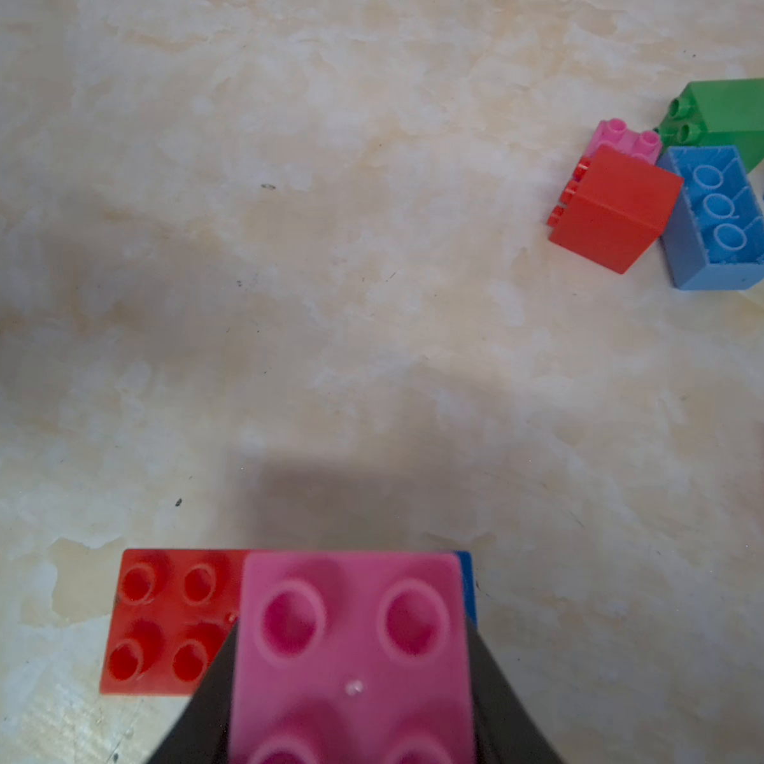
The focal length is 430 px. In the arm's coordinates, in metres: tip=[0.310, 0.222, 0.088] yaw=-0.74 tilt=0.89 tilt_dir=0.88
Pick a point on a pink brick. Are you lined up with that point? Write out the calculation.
Pink brick: at (350, 655)
Spot straight below the gripper: (355, 611)
Error right in the picture: about 0.001 m
Error up in the picture: about -0.003 m
Picture right, in the arm's axes = (cos(yaw), sin(yaw)) = (cos(-0.74), sin(-0.74)) = (0.738, -0.674)
Picture up, in the arm's axes = (-sin(yaw), cos(yaw)) = (0.674, 0.738)
Move = error right * picture right + error up * picture up = 0.001 * (0.738, -0.674) + (-0.003) * (0.674, 0.738) = (-0.001, -0.003) m
Goal = tip + move = (0.310, 0.222) + (-0.001, -0.003) = (0.309, 0.219) m
Length of the move = sqrt((-0.001)^2 + (-0.003)^2) = 0.003 m
Lined up (within 0.02 m)? 0.003 < 0.02, so yes
